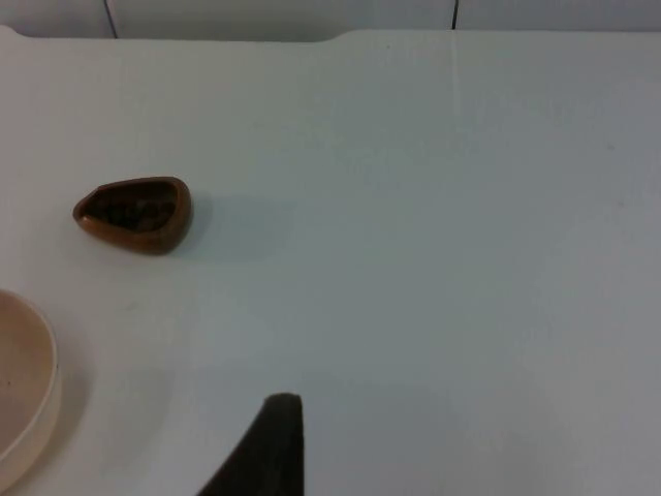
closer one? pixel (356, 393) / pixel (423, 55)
pixel (356, 393)
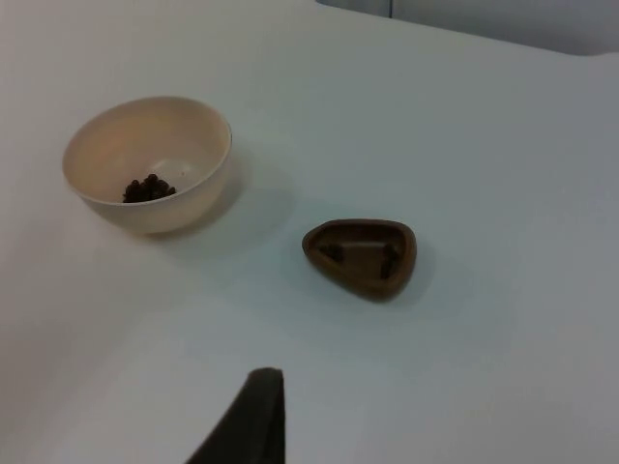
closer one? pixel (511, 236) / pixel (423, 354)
pixel (423, 354)
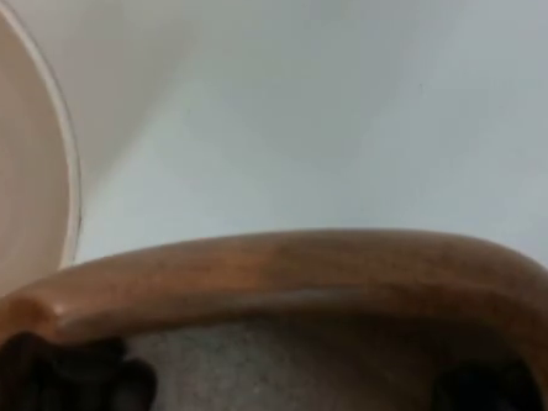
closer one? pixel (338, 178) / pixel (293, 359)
pixel (293, 359)
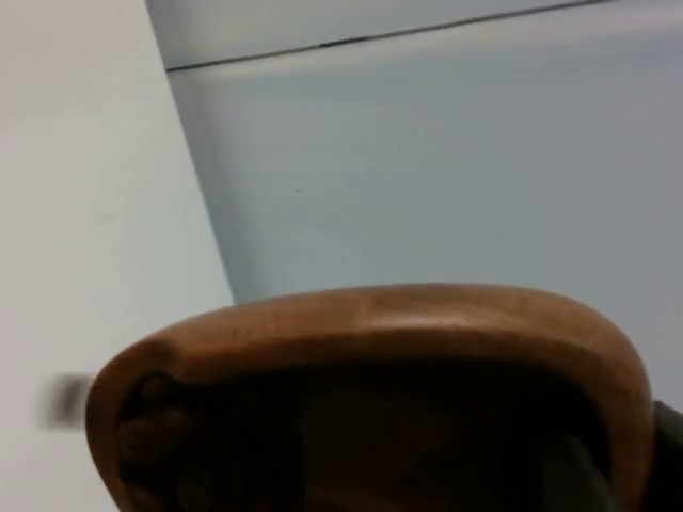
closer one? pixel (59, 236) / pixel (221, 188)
pixel (59, 236)
